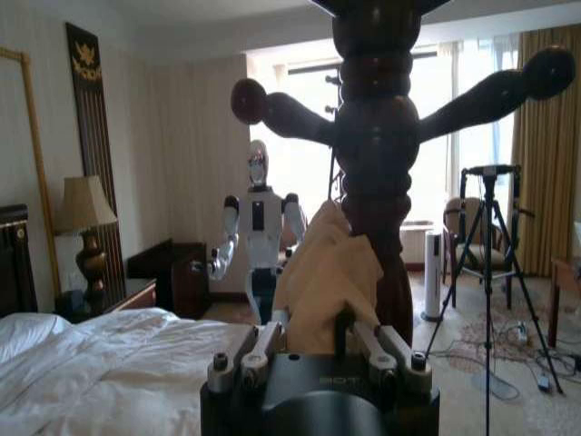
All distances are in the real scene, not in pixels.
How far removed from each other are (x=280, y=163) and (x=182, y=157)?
1.416 metres

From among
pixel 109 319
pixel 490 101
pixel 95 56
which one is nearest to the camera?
pixel 490 101

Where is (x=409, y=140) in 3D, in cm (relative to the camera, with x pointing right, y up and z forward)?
(11.5, 6.2, 28.7)

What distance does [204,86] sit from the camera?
3554 millimetres

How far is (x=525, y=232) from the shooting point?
12.291ft

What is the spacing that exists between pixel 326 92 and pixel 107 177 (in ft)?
9.721

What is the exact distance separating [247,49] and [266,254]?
7.071ft

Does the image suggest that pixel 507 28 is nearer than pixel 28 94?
No

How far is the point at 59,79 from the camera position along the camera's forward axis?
2372mm

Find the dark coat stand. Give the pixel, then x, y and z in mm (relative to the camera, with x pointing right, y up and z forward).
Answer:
(377, 153), at (83, 52, 287)

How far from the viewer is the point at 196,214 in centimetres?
374.9

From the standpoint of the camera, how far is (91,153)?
2640mm

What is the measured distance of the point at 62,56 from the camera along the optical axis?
239.3 centimetres

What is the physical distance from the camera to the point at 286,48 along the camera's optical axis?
11.056ft

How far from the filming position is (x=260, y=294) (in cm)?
197.7

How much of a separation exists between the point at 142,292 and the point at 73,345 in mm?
1016

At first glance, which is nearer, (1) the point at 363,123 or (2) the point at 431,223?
(1) the point at 363,123

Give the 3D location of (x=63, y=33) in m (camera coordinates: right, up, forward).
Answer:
(-1.877, 1.177, 2.406)
